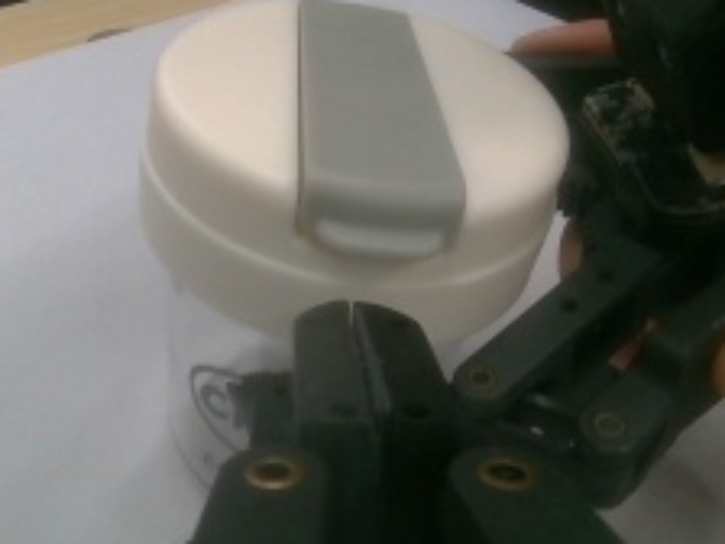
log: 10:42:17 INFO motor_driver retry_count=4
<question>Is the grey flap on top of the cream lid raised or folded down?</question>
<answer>Folded down</answer>
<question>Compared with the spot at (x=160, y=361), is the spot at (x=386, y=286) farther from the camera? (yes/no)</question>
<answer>no</answer>
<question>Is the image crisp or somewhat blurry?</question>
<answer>Somewhat blurry</answer>
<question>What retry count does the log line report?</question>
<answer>The log line reports a retry count of 4.</answer>
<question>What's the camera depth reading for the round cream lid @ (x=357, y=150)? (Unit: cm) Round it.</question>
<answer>around 11 cm</answer>
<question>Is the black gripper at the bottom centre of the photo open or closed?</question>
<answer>The gripper is closed, with its two fingers together.</answer>
